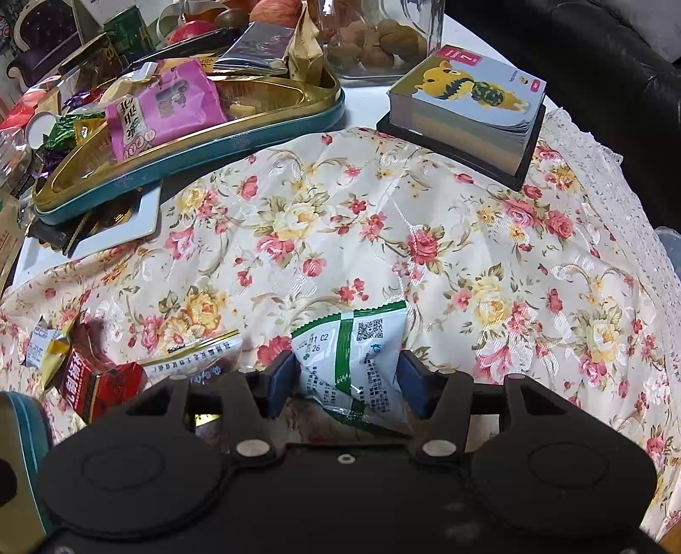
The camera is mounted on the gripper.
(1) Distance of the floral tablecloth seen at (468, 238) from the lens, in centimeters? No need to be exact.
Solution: 20 cm
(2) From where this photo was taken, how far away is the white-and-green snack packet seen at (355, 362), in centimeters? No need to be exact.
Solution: 12 cm
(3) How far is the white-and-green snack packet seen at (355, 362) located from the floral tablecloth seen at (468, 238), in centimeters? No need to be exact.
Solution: 12 cm
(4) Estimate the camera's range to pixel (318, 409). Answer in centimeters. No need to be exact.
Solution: 16 cm
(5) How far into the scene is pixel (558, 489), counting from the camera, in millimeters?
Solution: 38 mm
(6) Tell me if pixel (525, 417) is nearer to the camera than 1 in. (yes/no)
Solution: no
